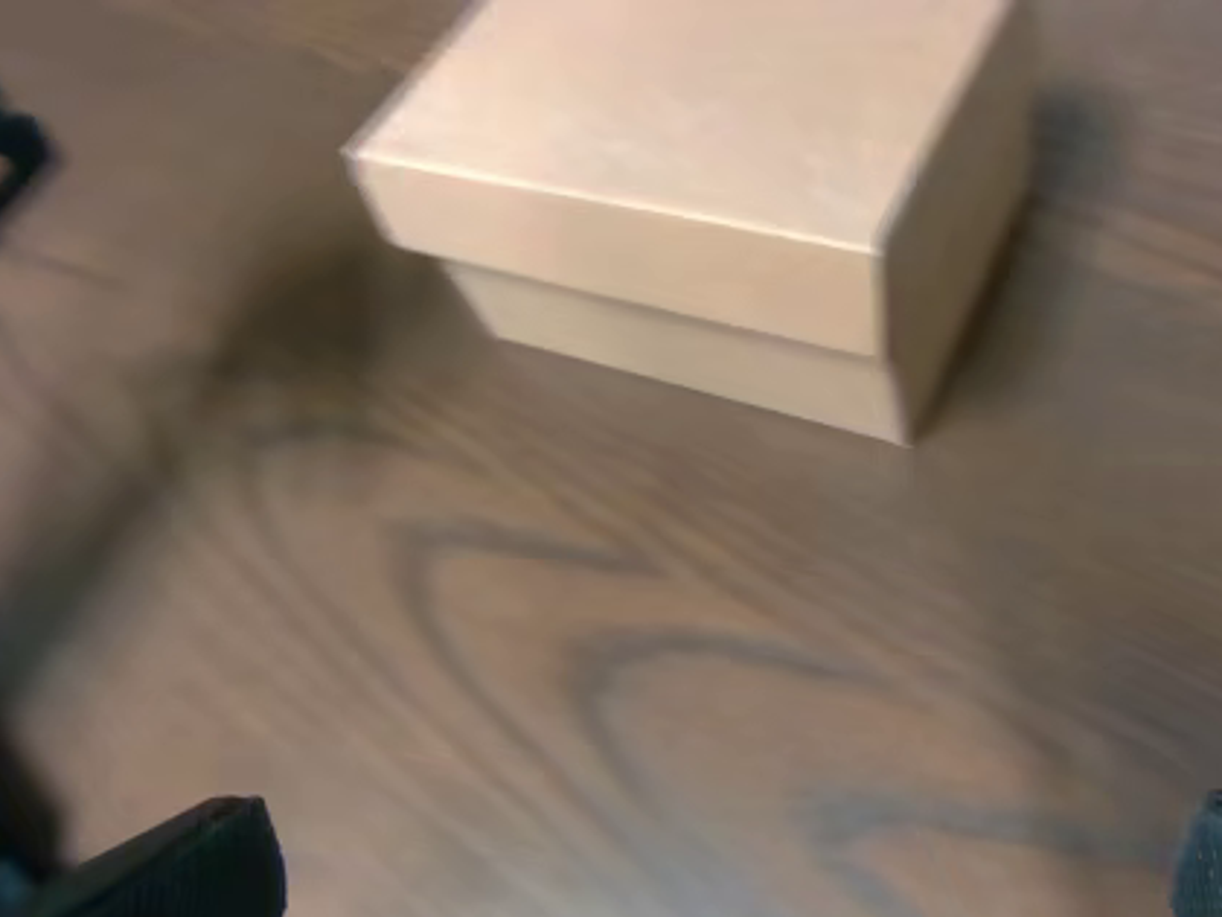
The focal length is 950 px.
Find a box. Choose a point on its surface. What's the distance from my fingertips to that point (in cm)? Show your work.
Where the fingertips would meet: pixel (719, 866), depth ≈ 9.5 cm
Box: pixel (708, 184), depth ≈ 27.4 cm
Forward = object depth - fingertip depth = 27.4 - 9.5 = 17.9 cm
Right of the fingertips ≈ -0.4 cm
Down from the fingertips ≈ -13.2 cm
Distance = sqrt(forward^2 + right^2 + down^2) = sqrt(17.9^2 + (-0.4)^2 + (-13.2)^2) = 22.2 cm
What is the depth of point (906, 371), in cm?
30.4
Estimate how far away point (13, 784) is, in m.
0.368
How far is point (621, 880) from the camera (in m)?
0.291
